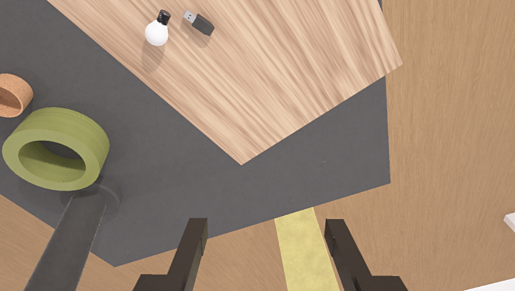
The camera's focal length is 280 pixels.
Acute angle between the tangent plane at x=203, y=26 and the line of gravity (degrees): 90
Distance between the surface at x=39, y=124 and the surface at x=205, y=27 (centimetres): 23.1
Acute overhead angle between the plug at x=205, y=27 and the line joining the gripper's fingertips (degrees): 38
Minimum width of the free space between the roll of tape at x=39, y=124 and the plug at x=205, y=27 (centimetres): 19.5
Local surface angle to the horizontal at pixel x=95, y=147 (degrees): 90
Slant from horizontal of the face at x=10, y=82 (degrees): 86
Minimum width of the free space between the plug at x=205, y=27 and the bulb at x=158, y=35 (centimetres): 1.3
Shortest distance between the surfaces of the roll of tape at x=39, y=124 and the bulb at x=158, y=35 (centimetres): 14.9
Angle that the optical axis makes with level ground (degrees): 49
